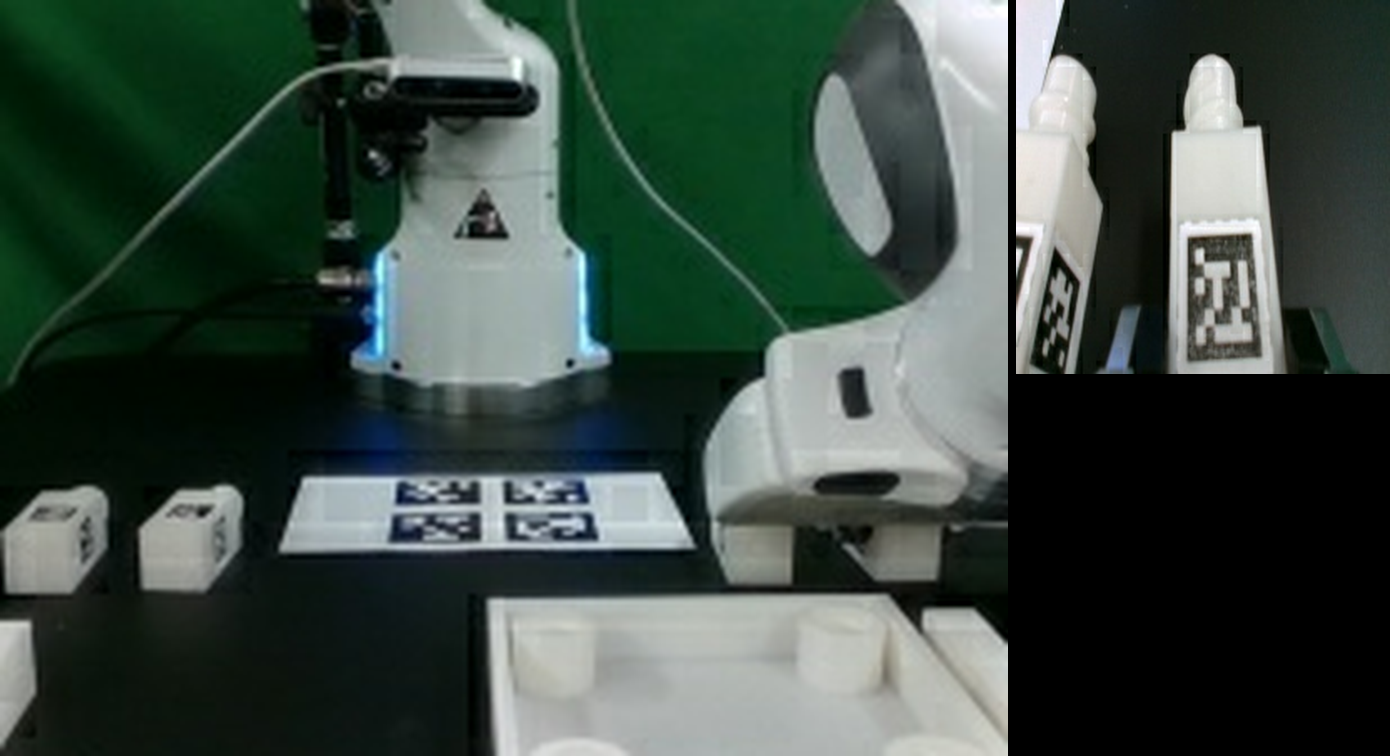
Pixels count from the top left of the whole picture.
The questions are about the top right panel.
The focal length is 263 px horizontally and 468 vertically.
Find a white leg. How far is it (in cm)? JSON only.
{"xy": [1222, 201], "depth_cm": 8.2}
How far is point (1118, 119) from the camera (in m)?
0.129
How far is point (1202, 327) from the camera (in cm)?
7.0
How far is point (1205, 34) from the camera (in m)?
0.147
